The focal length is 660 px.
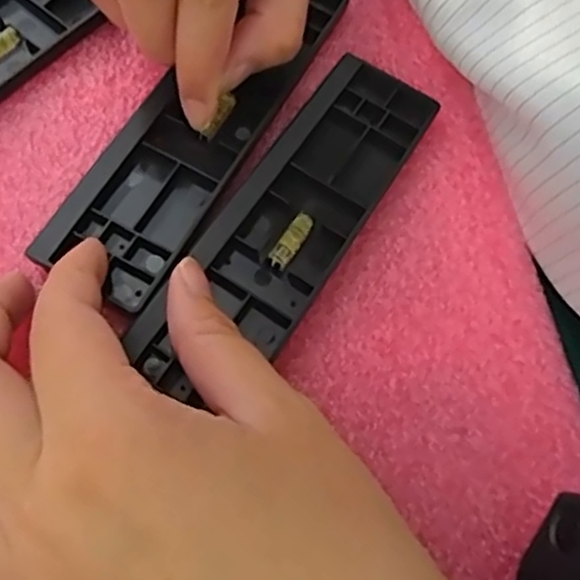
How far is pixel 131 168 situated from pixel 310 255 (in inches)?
2.74

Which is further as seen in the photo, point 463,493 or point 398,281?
point 398,281

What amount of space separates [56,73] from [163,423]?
160 millimetres

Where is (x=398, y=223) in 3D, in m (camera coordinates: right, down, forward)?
(0.038, -0.025, 0.236)

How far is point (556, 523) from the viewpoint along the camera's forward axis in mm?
182

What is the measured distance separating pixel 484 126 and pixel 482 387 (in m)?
0.103

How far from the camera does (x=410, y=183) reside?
0.243 metres

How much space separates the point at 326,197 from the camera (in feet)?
0.760

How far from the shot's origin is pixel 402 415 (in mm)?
212

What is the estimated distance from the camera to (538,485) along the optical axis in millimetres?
210

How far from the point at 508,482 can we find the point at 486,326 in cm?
4.9

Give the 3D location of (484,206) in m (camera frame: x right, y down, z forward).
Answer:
(0.070, -0.031, 0.243)

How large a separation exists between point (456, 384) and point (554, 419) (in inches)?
1.28

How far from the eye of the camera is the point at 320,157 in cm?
23.7

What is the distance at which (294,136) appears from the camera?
234mm

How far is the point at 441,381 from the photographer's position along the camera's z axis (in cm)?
21.8

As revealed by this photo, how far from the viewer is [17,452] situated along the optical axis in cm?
14.6

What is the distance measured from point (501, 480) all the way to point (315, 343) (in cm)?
7.0

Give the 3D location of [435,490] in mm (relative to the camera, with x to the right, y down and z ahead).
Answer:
(43, 60, 206)
